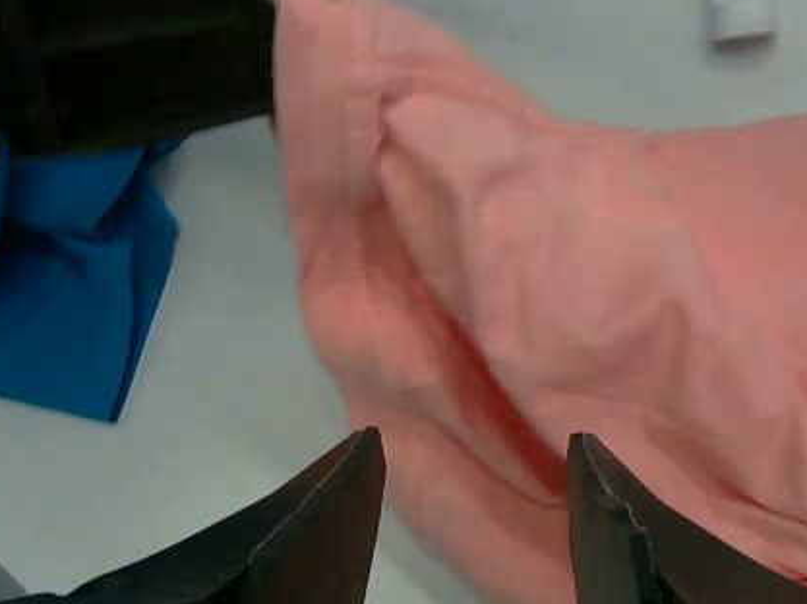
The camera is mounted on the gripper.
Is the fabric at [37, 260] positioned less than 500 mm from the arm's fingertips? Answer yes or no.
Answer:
Yes.
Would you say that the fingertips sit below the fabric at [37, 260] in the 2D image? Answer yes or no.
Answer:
Yes.
